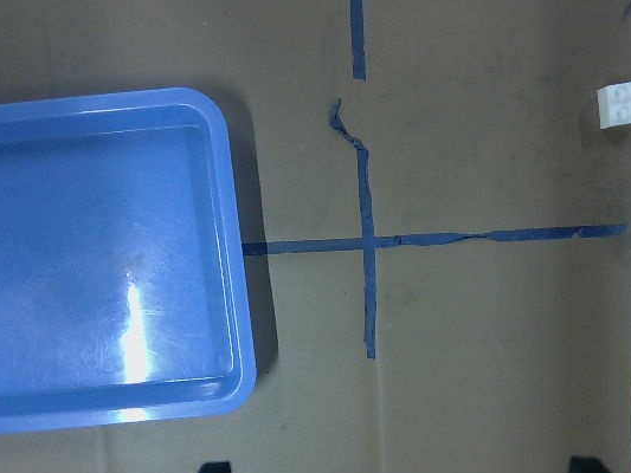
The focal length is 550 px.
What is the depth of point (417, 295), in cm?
47.6
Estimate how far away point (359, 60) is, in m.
0.449
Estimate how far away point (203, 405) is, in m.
0.457
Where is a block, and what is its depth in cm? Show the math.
Pixel: (623, 102)
Edge pixels: (620, 84), (626, 123)
Apparent span = sqrt((626 - 620)^2 + (123 - 84)^2) = 39 px
Physical span ≈ 3.0 cm
Distance from the camera = focal length * physical span / apparent span = 550 * 3.0 / 39 = 42.3 cm
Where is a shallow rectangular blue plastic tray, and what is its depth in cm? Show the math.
Pixel: (113, 319)
Edge pixels: (88, 97), (117, 421)
Apparent span = sqrt((117 - 88)^2 + (421 - 97)^2) = 325 px
Physical span ≈ 26.2 cm
Distance from the camera = focal length * physical span / apparent span = 550 * 26.2 / 325 = 44.3 cm
